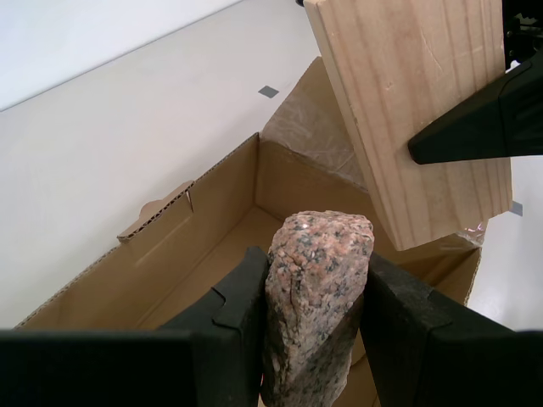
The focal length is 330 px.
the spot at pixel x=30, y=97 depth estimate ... 44.1 cm
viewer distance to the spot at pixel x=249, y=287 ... 7.5 cm
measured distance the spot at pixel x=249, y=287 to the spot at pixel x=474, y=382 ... 4.5 cm
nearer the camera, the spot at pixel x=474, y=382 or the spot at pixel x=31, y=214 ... the spot at pixel x=474, y=382
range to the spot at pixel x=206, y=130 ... 44.2 cm
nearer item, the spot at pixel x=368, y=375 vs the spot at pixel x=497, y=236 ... the spot at pixel x=368, y=375
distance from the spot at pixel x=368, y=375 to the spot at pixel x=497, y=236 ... 23.1 cm
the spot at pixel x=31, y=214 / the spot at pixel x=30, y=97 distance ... 20.1 cm
